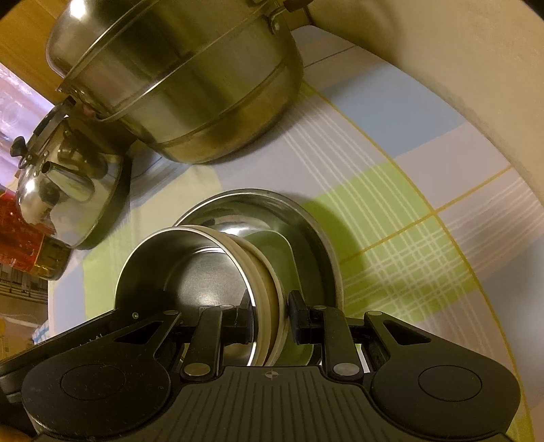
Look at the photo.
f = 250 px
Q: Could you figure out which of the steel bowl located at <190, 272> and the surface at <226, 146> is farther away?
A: The more distant is the surface at <226, 146>.
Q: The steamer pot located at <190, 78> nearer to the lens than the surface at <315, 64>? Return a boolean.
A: true
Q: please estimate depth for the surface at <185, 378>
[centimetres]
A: It's about 5.3 centimetres away.
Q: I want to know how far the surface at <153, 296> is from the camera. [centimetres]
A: Close to 16.2 centimetres.
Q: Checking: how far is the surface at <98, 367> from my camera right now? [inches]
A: I'd estimate 1.9 inches.
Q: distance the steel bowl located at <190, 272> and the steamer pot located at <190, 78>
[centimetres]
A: They're about 17.7 centimetres apart.
